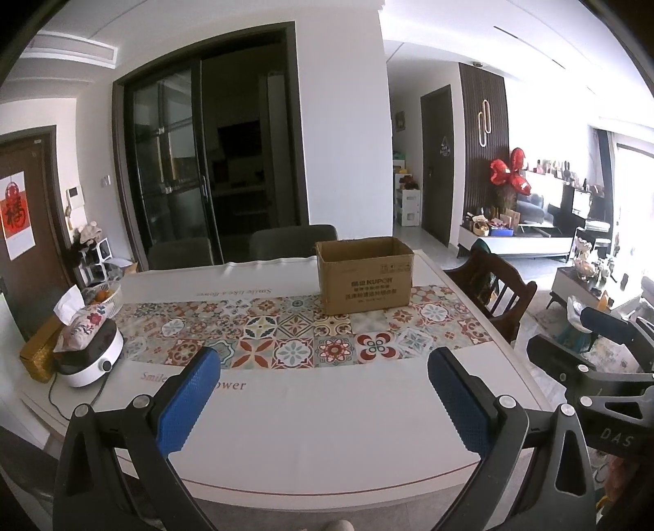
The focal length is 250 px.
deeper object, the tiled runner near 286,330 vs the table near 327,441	The tiled runner
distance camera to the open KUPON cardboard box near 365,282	599 mm
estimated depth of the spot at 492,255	769 mm
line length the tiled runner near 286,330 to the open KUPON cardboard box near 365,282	224 mm
